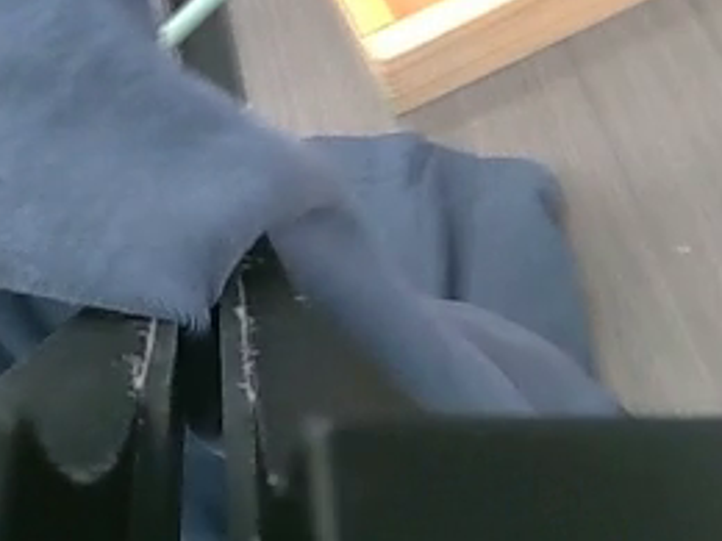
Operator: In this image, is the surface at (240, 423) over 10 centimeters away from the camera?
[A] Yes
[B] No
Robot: B
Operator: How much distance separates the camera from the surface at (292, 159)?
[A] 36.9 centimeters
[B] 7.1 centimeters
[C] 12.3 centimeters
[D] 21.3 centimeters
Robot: C
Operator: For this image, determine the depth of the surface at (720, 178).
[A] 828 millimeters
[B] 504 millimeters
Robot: B
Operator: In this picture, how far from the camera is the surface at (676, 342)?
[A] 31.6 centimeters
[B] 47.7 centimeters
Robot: B
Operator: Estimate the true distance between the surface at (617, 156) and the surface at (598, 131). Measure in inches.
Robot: 0.6 inches.
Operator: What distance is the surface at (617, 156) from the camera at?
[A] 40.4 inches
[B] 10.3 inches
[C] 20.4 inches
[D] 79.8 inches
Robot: C
